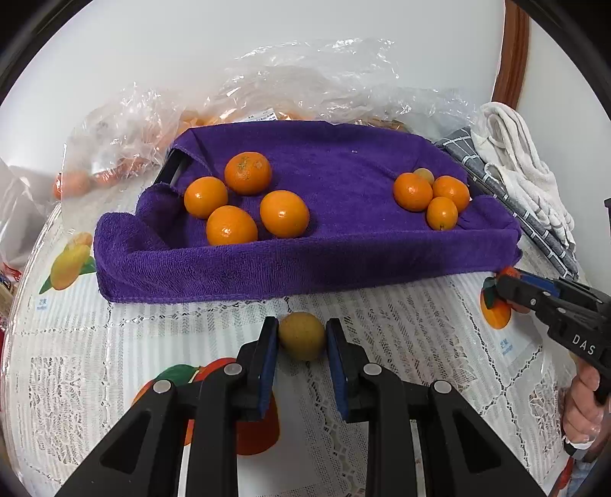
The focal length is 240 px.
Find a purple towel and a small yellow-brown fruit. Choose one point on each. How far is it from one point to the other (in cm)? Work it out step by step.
Purple towel: pixel (344, 245), depth ≈ 12.2 cm
Small yellow-brown fruit: pixel (302, 335), depth ≈ 10.7 cm
Offset in the image plane ≈ 4.8 cm
Depth offset = 12.2 − 10.7 = 1.5 cm
Total distance = √(offset in the image plane² + depth offset²) = √(4.8² + 1.5²) = 5.0 cm
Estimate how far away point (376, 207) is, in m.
0.20
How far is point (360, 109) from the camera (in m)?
0.27
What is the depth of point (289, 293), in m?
0.14
